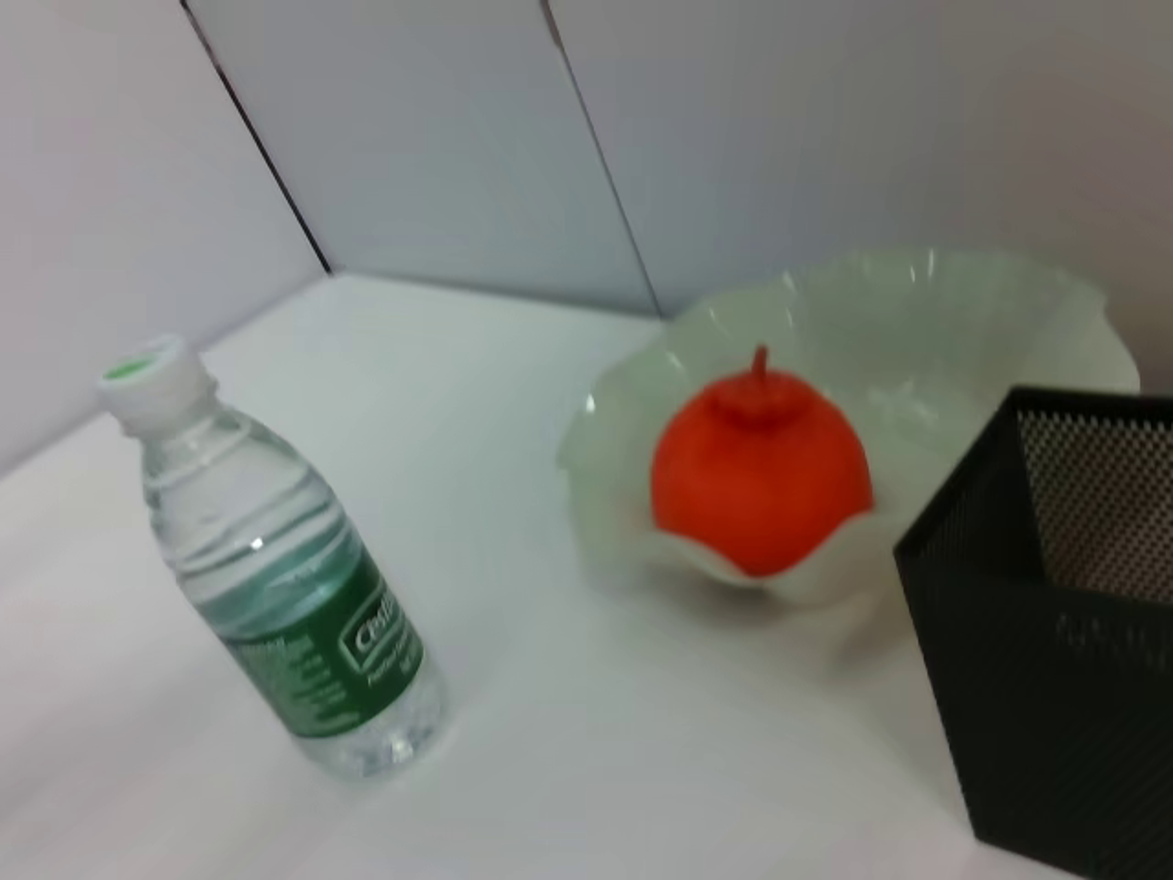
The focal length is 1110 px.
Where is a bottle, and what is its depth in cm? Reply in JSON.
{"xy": [277, 571], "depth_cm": 37.3}
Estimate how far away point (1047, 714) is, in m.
0.264
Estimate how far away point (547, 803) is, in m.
0.382
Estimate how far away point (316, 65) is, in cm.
77.5
